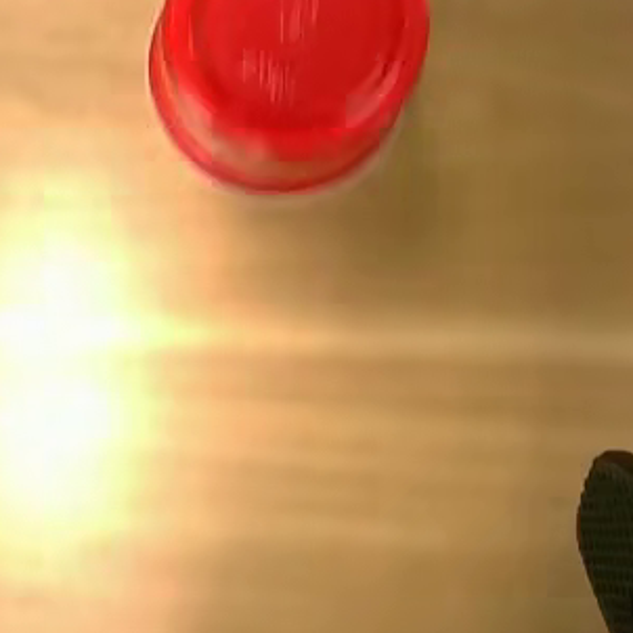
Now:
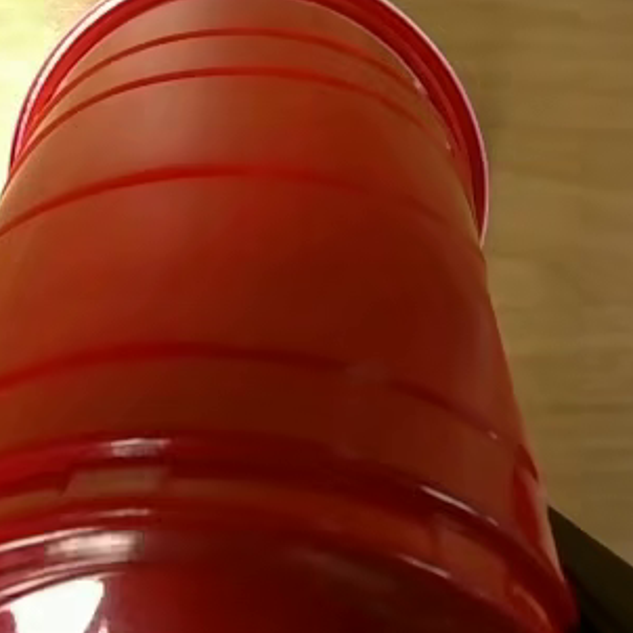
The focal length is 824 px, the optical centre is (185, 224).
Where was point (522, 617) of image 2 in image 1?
on the gripper
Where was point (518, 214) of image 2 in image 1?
[467, 64]
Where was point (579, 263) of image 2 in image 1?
[509, 96]
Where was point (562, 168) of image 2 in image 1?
[490, 33]
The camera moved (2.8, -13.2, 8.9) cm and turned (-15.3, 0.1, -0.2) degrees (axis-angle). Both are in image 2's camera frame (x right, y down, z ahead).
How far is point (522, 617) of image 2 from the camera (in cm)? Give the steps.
Same point in image 1: it moves with the camera, so can't triangulate
Estimated depth ≈ 6.2 cm
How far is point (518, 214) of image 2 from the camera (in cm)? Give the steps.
Same point in image 1: (467, 64)
Lens distortion: small
Without the rotation = (467, 64) rotated by (15.3, -0.1, 0.2) degrees = (493, -182)
Shift in y = -182 - 214 = -396 px
Pixels from centre = -182 - 224 = -406 px
Depth = (focal length · move down - pixels from centre · move ahead) / shift = (824 · (-13.2) - (-406) · 8.9) / (-396) = (-10876.8 - (-3613.4)) / (-396) = -7263.4 / (-396) = 18.3 cm
